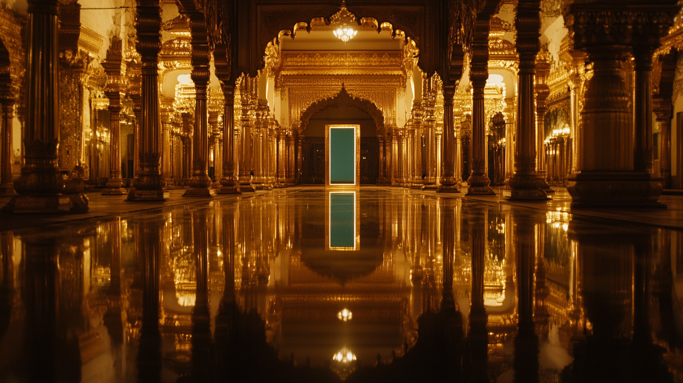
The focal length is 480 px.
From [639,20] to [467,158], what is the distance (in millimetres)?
26298

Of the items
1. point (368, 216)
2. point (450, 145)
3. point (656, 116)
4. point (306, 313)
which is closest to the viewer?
point (306, 313)

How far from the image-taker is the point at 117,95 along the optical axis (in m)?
12.7

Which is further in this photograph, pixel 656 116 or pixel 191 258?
pixel 656 116

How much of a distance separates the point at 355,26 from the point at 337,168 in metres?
12.1

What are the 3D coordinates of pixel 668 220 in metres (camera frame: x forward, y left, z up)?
(3.72, -2.54, -0.22)

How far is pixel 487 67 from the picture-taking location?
10.1 metres

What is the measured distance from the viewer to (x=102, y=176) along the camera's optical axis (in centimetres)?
1877

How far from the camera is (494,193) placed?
10547 mm

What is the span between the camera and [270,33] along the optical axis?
40.5 feet

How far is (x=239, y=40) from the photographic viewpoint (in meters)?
12.2

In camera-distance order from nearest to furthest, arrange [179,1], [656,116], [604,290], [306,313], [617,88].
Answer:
[306,313] → [604,290] → [617,88] → [179,1] → [656,116]

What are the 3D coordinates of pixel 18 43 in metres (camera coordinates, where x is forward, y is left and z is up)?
(12.23, 8.24, 3.77)

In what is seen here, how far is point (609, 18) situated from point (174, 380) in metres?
6.16

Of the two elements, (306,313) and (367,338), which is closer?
(367,338)

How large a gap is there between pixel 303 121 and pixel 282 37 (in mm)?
4770

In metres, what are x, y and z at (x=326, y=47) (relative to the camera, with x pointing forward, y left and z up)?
(24.16, 0.75, 7.26)

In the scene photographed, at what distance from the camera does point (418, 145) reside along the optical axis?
1841 centimetres

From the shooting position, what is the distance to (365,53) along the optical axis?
24.2 m

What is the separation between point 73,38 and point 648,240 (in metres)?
13.5

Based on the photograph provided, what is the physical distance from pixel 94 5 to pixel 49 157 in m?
11.4

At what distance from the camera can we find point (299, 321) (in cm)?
95

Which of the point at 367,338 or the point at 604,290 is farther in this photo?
the point at 604,290
